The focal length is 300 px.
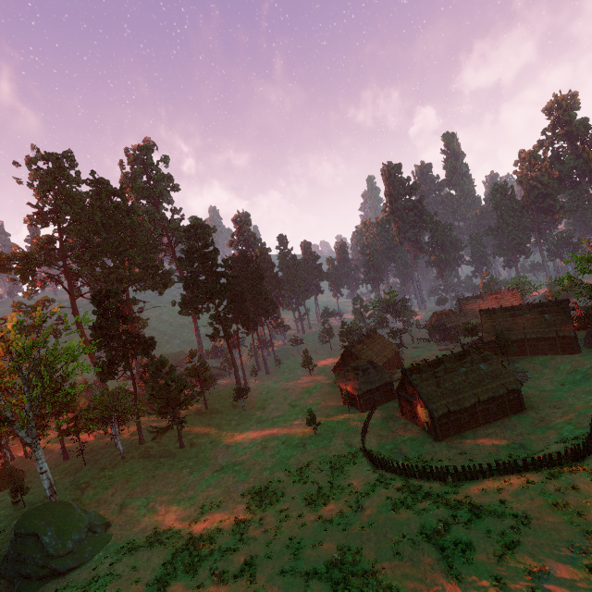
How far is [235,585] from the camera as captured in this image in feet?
69.4

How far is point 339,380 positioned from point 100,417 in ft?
122

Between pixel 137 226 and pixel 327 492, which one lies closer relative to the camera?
pixel 327 492

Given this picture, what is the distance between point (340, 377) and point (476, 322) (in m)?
42.3

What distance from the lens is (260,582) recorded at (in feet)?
68.9

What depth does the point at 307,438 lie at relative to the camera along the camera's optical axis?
40156 mm

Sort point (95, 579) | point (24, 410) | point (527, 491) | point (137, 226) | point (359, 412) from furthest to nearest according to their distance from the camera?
point (137, 226)
point (359, 412)
point (24, 410)
point (95, 579)
point (527, 491)

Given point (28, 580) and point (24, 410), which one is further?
point (24, 410)

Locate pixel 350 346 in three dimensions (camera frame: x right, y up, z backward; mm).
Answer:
(10083, -9394, -55156)

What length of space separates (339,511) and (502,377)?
84.9 ft

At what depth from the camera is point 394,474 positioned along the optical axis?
2798 centimetres

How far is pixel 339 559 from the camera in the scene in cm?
2139

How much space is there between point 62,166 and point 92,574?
63.8 m

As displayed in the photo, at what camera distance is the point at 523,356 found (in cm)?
5016

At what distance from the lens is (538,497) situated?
67.1 ft

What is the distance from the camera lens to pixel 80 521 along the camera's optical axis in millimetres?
29531

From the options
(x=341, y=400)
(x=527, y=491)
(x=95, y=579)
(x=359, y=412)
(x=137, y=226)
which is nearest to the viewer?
(x=527, y=491)

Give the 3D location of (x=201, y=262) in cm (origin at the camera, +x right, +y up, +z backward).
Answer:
(-1857, 661, -5797)

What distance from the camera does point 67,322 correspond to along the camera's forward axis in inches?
1426

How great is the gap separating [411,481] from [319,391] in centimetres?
2919

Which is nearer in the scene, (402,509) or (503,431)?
(402,509)

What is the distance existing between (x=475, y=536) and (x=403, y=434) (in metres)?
19.1

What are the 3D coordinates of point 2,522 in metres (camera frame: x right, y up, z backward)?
(-32.15, -24.76, -32.41)
